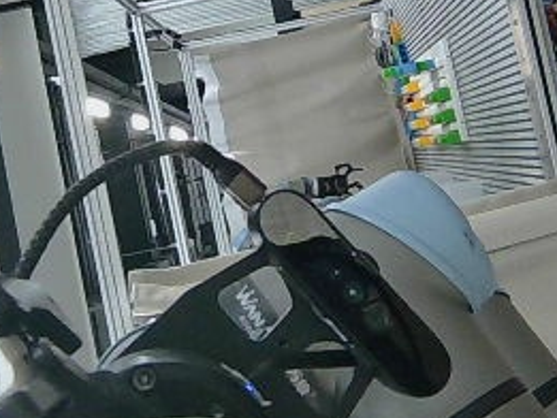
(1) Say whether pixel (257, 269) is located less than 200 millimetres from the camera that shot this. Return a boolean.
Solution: false
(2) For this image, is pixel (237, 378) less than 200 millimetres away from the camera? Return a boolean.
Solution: false
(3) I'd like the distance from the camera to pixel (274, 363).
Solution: 382 millimetres
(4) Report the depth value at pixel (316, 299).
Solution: 380 millimetres
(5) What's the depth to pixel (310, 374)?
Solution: 393 millimetres
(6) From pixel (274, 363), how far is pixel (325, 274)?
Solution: 39 millimetres
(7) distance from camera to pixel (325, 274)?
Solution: 384 millimetres
